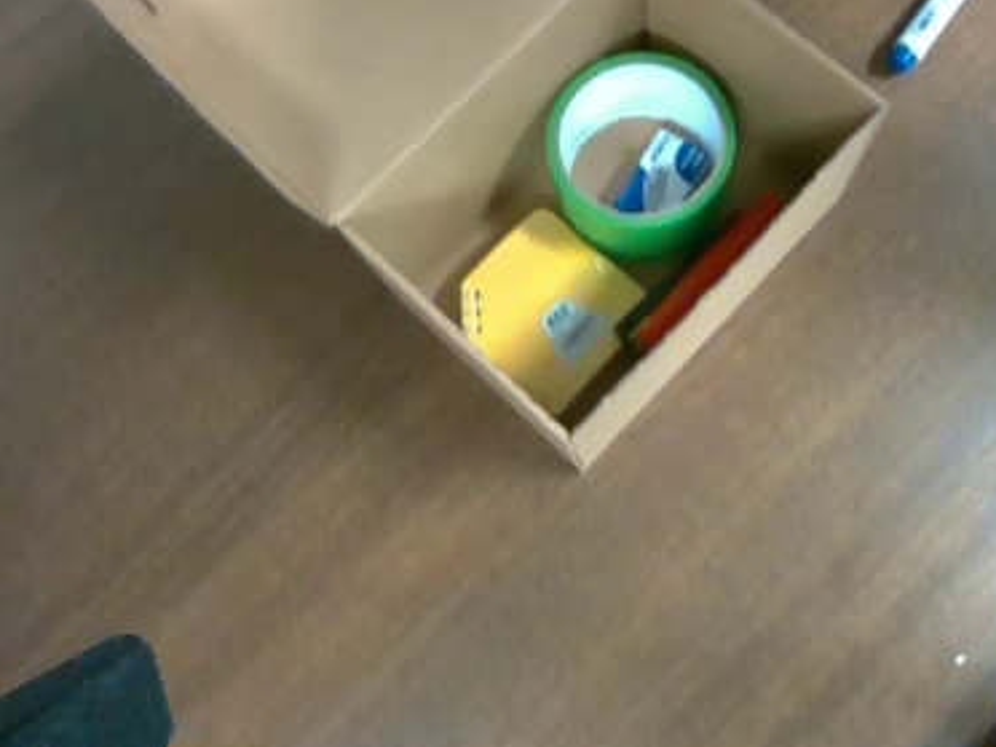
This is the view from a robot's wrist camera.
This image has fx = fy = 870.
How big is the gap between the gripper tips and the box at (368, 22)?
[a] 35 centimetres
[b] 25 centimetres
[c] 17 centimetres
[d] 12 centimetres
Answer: [a] 35 centimetres
